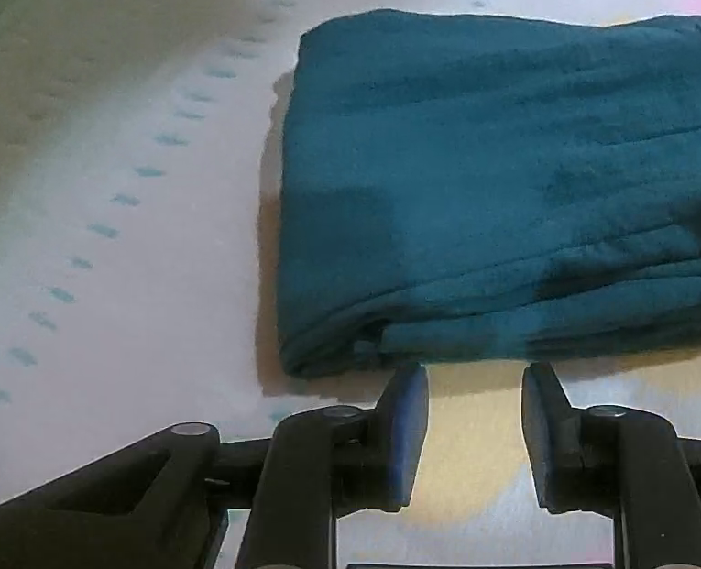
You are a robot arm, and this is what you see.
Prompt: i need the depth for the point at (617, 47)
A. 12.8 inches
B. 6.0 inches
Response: A

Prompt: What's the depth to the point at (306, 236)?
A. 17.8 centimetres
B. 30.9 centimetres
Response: B

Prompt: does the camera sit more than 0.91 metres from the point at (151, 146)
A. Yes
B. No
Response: B

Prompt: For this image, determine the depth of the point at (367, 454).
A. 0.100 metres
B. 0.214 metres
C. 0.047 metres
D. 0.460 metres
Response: A

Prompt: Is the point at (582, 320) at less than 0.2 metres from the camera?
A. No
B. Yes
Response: A

